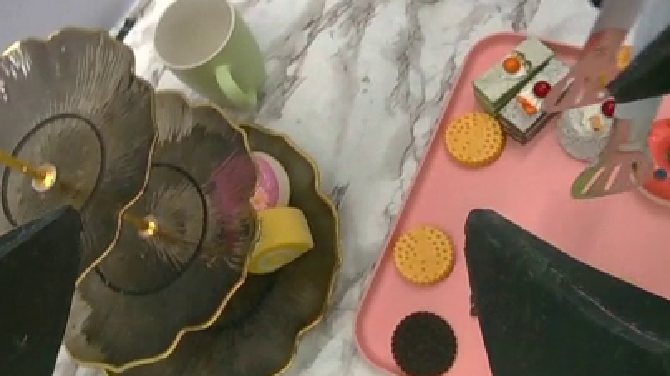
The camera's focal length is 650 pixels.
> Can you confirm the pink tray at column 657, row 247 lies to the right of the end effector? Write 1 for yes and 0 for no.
1
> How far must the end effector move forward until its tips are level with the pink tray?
Estimated 16 centimetres.
